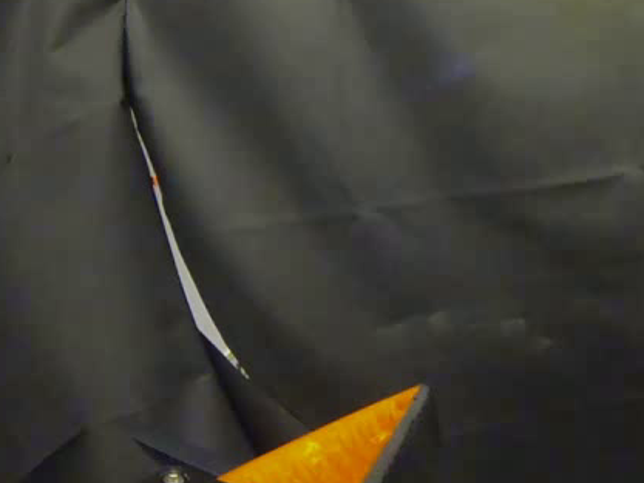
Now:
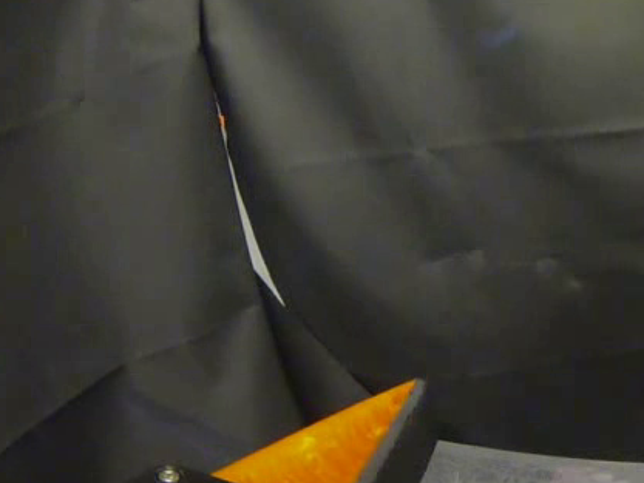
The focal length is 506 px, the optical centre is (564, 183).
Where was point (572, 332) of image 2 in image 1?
[546, 391]
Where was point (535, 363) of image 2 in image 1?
[509, 423]
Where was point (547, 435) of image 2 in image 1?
out of view
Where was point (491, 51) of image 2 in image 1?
[440, 94]
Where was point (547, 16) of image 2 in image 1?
[500, 52]
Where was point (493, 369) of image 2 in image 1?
[466, 430]
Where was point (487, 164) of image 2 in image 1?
[441, 219]
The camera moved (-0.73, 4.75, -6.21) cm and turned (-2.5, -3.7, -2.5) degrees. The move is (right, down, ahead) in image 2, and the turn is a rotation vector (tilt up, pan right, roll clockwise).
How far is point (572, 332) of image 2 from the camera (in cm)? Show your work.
Match in image 1: (546, 391)
Lens distortion: too large to triangulate
Depth ≈ 73.6 cm
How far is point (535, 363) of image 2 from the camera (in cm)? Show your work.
Match in image 1: (509, 423)
Lens distortion: too large to triangulate
Depth ≈ 74.7 cm
